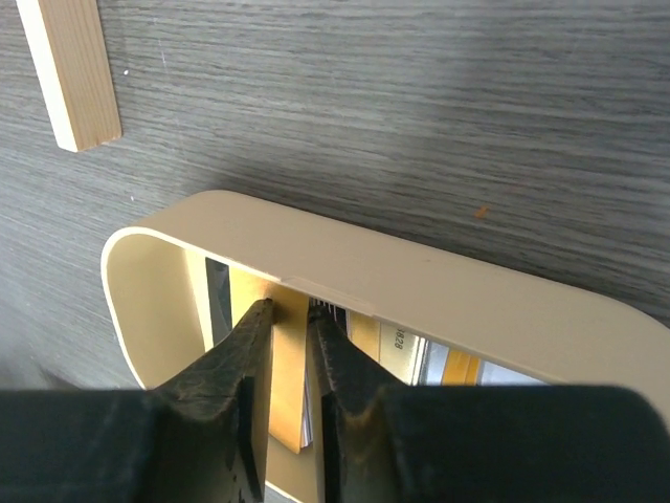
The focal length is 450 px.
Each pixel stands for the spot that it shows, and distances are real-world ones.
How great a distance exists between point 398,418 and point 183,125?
157 millimetres

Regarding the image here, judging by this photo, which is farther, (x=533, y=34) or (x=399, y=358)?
(x=399, y=358)

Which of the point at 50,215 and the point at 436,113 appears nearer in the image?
the point at 436,113

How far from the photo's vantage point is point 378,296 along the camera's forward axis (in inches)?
4.28

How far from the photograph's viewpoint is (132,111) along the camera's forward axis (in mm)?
176

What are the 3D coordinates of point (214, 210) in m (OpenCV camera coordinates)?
(-0.039, -0.013, 0.144)

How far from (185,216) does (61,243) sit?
164 millimetres

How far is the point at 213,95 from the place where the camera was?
153mm

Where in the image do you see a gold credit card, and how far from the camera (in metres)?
(288, 367), 0.158 metres

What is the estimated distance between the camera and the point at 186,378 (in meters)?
0.082

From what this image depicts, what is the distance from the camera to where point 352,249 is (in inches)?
5.00

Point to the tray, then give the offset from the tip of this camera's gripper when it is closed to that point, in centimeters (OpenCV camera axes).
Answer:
[446, 284], offset (4.2, -1.2, -3.4)

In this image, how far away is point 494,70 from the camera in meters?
0.110

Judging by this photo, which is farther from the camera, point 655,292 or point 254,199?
point 254,199

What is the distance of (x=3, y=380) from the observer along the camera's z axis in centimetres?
47.2

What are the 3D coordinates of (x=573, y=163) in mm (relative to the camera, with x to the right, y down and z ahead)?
(56, -21, 112)

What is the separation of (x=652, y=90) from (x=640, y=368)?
0.057m

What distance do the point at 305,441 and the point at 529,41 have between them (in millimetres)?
150

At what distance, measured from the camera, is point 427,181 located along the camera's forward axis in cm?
13.1
